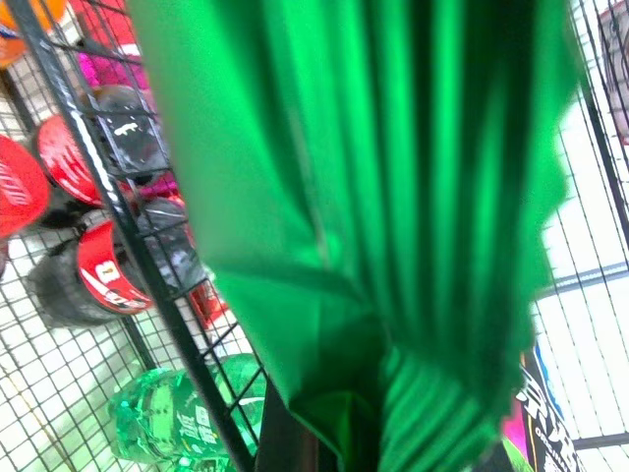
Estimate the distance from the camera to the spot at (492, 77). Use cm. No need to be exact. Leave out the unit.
6
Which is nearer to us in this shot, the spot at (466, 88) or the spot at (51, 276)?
spot at (466, 88)
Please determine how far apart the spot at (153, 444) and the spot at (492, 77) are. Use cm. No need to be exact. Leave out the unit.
28
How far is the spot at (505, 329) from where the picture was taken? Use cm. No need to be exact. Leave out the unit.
7
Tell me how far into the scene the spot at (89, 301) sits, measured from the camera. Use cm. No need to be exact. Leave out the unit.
22
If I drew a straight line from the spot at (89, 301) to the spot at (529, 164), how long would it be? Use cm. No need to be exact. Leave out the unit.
24
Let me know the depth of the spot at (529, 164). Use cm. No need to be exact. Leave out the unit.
6
